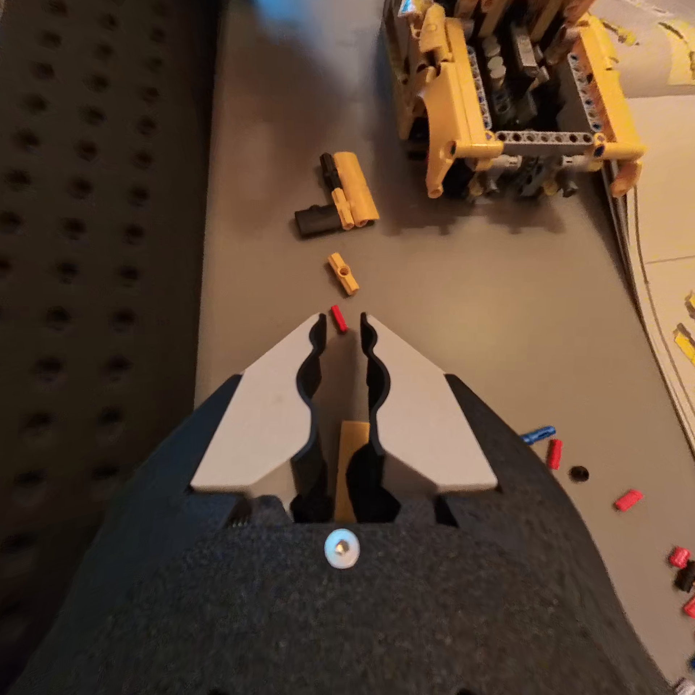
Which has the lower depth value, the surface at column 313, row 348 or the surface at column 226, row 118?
The surface at column 313, row 348, it seems.
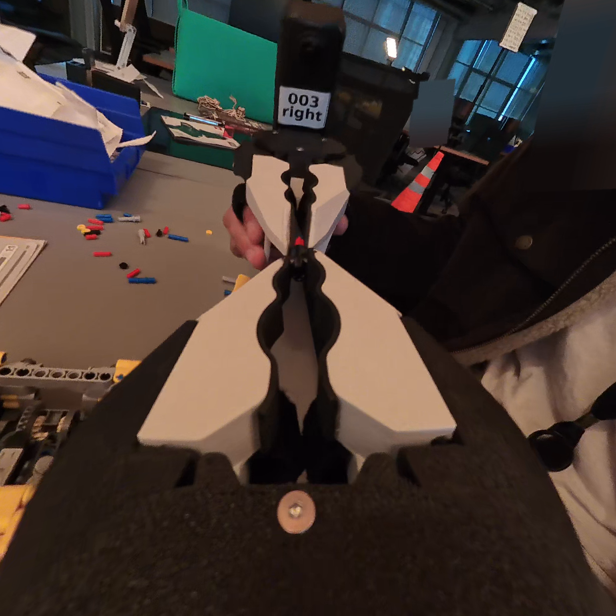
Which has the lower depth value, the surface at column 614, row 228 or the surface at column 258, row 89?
The surface at column 614, row 228, it seems.
